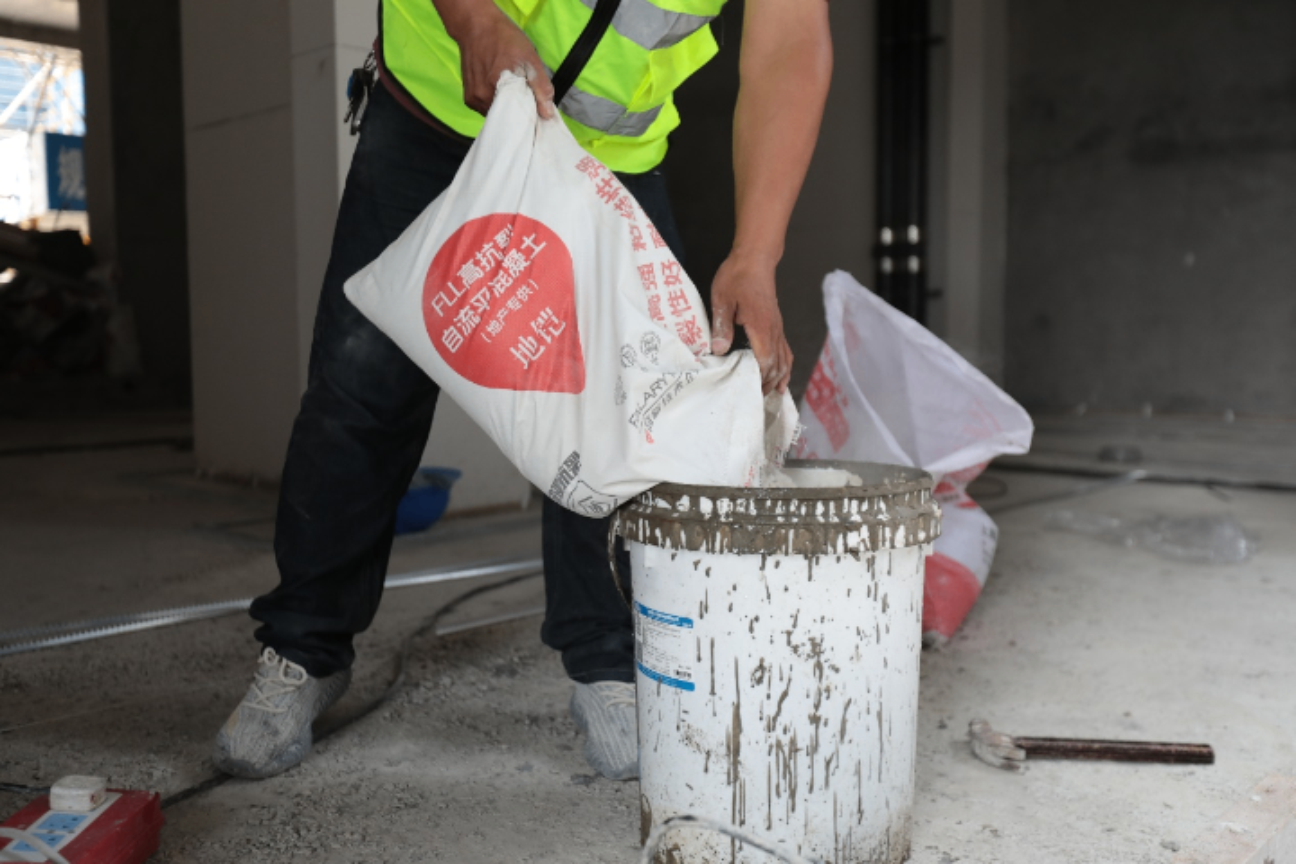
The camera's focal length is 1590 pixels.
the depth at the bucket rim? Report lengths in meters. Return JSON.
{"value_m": 1.80}
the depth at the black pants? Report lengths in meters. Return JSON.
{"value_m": 2.26}
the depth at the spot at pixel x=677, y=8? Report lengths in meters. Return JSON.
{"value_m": 2.05}
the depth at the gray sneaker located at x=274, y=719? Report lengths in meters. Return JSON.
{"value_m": 2.18}
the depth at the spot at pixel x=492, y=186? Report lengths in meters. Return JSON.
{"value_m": 1.88}
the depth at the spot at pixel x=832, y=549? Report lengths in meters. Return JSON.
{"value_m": 1.79}
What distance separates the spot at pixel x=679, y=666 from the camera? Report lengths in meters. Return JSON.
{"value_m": 1.85}
